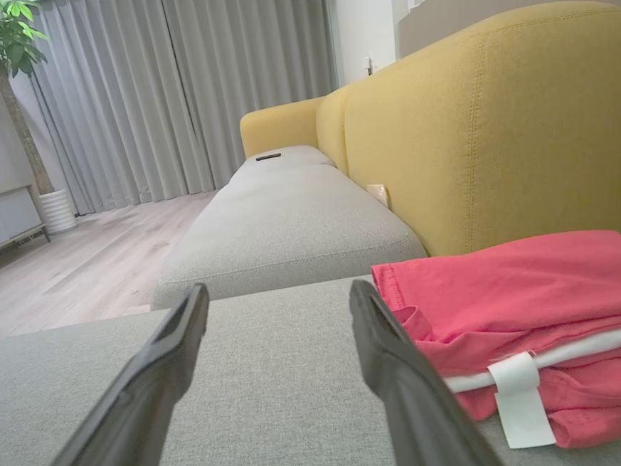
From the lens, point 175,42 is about 3.43 m away.
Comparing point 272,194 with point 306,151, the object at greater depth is point 306,151.
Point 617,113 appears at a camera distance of 0.55 m.
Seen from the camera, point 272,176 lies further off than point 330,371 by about 1.14 m.
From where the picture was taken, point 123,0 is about 3.27 m away.
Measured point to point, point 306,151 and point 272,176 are 0.92 m apart.
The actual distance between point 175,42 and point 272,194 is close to 3.16 m.
